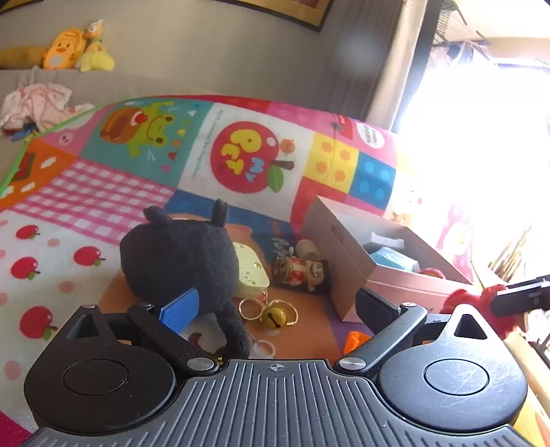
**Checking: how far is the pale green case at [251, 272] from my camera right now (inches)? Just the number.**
8.7

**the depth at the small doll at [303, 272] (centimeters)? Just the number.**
25.8

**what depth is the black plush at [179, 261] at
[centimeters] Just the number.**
15.1

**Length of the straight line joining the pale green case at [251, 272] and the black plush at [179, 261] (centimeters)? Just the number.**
8.2

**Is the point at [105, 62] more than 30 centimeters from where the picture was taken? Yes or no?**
Yes

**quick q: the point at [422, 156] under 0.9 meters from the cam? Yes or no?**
Yes

